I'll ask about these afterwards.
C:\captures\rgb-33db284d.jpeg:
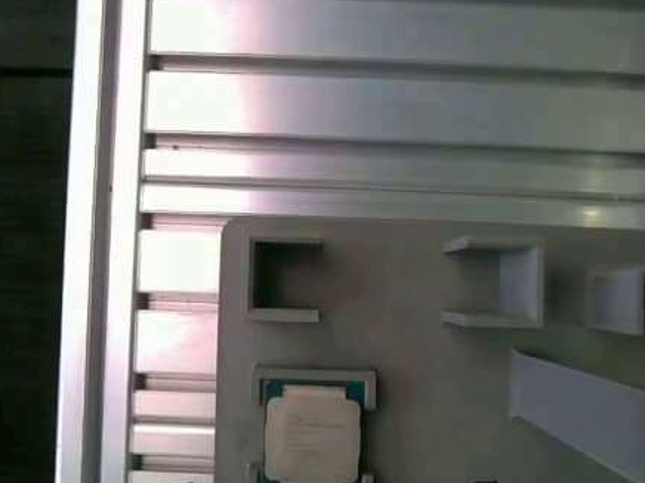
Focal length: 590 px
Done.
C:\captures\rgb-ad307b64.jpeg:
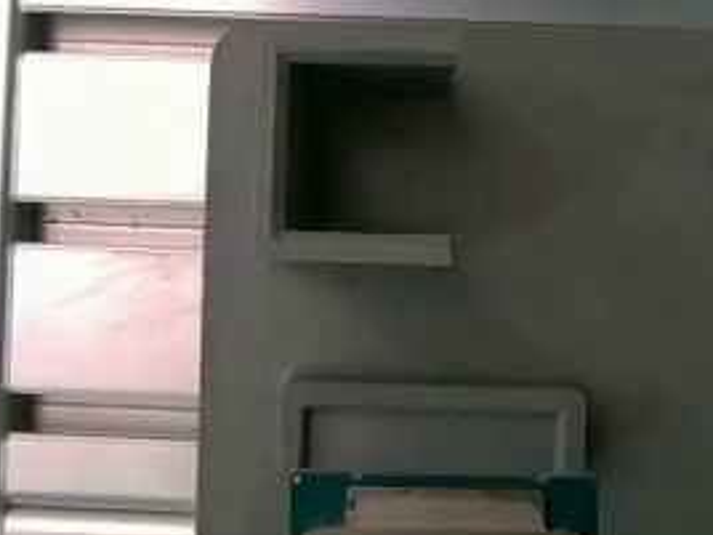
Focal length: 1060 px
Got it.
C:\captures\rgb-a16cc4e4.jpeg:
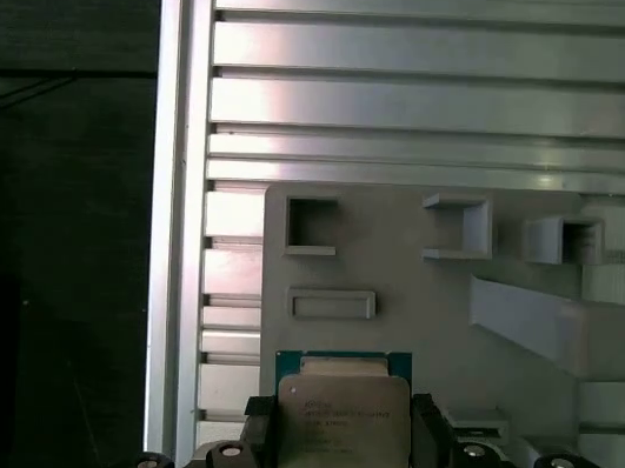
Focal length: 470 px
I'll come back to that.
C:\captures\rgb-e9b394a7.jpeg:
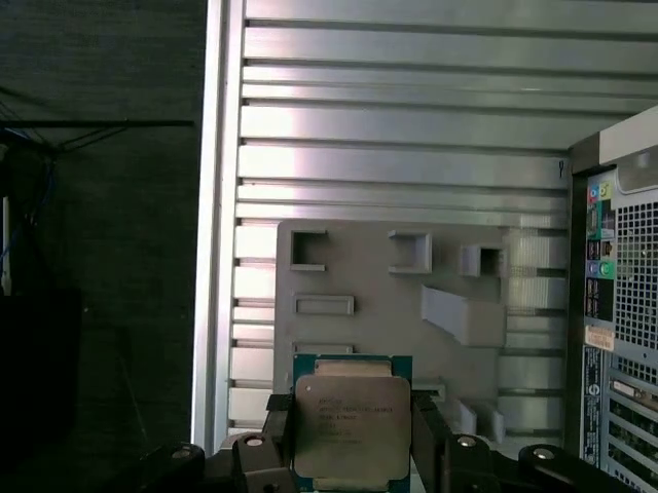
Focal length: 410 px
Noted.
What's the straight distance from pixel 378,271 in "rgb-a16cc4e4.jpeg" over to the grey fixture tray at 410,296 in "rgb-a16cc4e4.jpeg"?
2.8 cm.
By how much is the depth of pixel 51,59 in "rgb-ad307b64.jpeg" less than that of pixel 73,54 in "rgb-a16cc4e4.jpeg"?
96.9 cm.
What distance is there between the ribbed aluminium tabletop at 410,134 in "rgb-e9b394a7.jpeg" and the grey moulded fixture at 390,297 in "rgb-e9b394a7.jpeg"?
16.2 cm.
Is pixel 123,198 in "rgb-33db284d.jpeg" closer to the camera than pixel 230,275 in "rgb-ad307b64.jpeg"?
No.
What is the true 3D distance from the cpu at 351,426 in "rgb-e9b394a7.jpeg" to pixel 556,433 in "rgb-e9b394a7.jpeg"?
35.3 cm.
